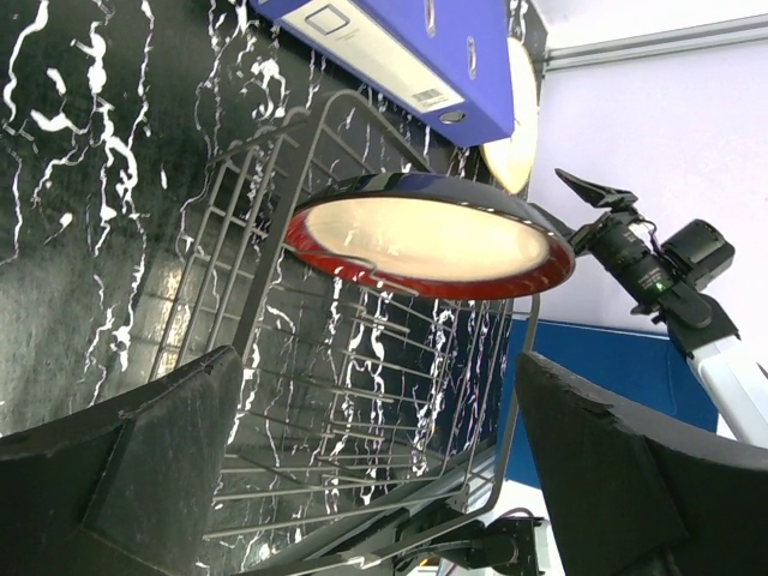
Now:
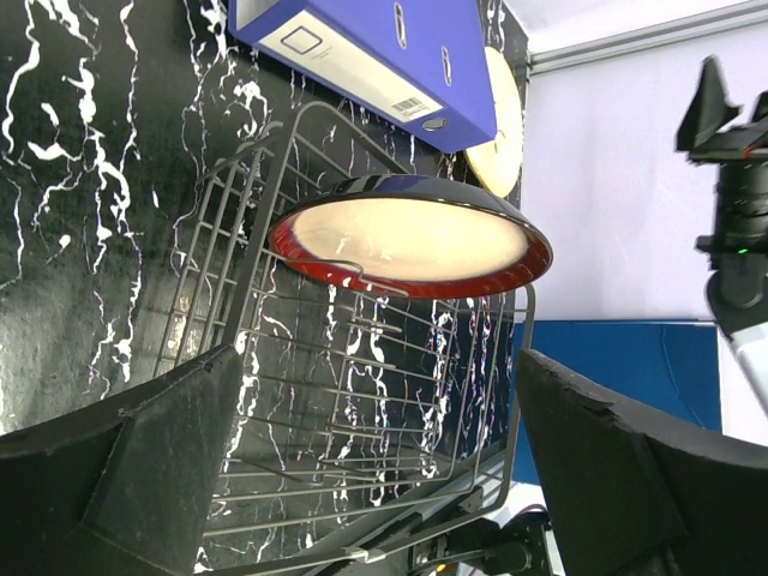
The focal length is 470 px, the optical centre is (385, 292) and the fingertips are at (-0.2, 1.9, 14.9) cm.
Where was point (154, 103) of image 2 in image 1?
[167, 77]
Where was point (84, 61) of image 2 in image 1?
[96, 26]
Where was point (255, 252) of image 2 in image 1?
[273, 247]
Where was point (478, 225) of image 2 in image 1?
[500, 230]
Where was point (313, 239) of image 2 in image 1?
[325, 231]
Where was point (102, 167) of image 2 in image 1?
[109, 142]
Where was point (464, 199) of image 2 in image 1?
[488, 204]
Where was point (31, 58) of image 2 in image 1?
[39, 18]
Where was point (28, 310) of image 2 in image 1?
[23, 292]
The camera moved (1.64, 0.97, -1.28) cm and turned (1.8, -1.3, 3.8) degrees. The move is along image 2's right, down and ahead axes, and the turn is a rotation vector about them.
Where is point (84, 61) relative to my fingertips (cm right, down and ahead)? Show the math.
Match in image 1: (96, 26)
Lens distortion: small
With the camera's turn undone = (96, 26) rotated by (-1.8, 1.3, -3.8) degrees = (99, 67)
Shift in x = 99 - 84 = 15 px
Pixels from centre = 99 - 385 = -286 px
Depth = (focal length · move right - pixels from centre · move ahead) / shift = (470 · 1.64 - (-286) · (-1.28)) / 15 = (770.8 - 366.08) / 15 = 404.72 / 15 = 27.0 cm
Right of the camera ≈ -17.6 cm
Down from the camera ≈ -13.5 cm
Offset = (right, down, depth) - fingertips = (-17.6, -13.5, 27.0) - (-0.2, 1.9, 14.9) = (-17.4, -15.4, 12.1) cm
Between the fingers? no
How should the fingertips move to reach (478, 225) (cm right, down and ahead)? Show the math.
Match in image 1: (500, 230)
Lens distortion: small
With the camera's turn undone = (500, 230) rotated by (-1.8, 1.3, -3.8) degrees = (507, 237)
Shift in x = 507 - 478 = 29 px
Pixels from centre = 507 - 385 = 122 px
Depth = (focal length · move right - pixels from centre · move ahead) / shift = (470 · 1.64 - 122 · (-1.28)) / 29 = (770.8 - (-156.16)) / 29 = 926.96 / 29 = 32.0 cm
Right of the camera = (x - centre x) · depth / focal length = (478 - 385) · 32.0 / 470 = 6.3 cm
Down from the camera = (y - centre y) · depth / focal length = (225 - 292) · 32.0 / 470 = -4.6 cm
Offset = (right, down, depth) - fingertips = (6.3, -4.6, 32.0) - (-0.2, 1.9, 14.9) = (6.5, -6.5, 17.1) cm
Between the fingers? no
